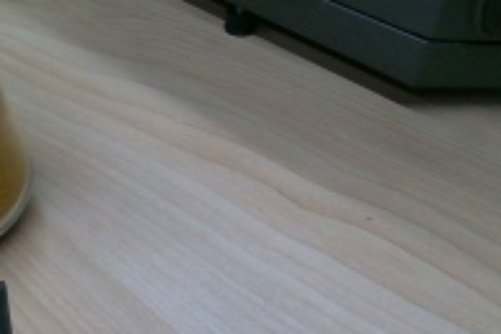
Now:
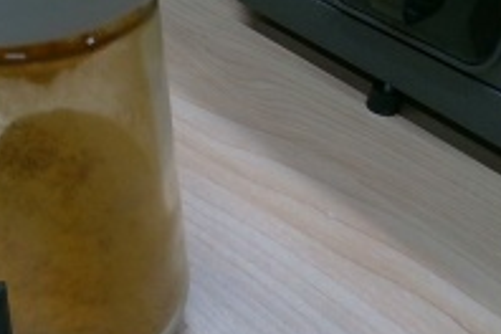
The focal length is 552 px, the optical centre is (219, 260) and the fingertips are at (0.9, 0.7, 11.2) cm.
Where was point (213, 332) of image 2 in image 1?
[62, 217]
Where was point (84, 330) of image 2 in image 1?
out of view
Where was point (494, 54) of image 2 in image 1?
out of view
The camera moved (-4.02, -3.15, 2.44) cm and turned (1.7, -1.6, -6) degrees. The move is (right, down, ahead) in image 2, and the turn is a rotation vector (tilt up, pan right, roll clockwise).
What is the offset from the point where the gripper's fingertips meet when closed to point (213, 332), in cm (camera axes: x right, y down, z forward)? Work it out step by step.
Match in image 1: (62, 217)
Lens distortion: small
Corrected for the turn = (62, 217) rotated by (-1.7, 1.6, 6) degrees = (83, 218)
Disparity in x = 83 - 213 = -130 px
Pixels from centre = 83 - 219 = -136 px
Depth = (focal length * move right - pixels from centre * move ahead) / disparity = (552 * (-4.02) - (-136) * 2.44) / (-130) = (-2219.04 - (-331.84)) / (-130) = -1887.2 / (-130) = 14.5 cm
Right of the camera = (x - centre x) * depth / focal length = (213 - 219) * 14.5 / 552 = -0.2 cm
Down from the camera = (y - centre y) * depth / focal length = (332 - 260) * 14.5 / 552 = 1.9 cm
From the fingertips = (right, down, depth) - fingertips = (-0.2, 1.9, 14.5) - (0.9, 0.7, 11.2) = (-1.1, 1.2, 3.3) cm
Would the fingertips close on that exact spot? no
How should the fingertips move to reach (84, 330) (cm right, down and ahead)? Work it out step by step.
Match in image 1: out of view, so can't triangulate
Depth ~ 11.8 cm
Right of the camera = (x - centre x) * depth / focal length = (84 - 219) * 11.8 / 552 = -2.9 cm
Down from the camera = (y - centre y) * depth / focal length = (330 - 260) * 11.8 / 552 = 1.5 cm
From the fingertips = (right, down, depth) - fingertips = (-2.9, 1.5, 11.8) - (0.9, 0.7, 11.2) = (-3.8, 0.8, 0.6) cm
Would the fingertips close on that exact spot? maybe
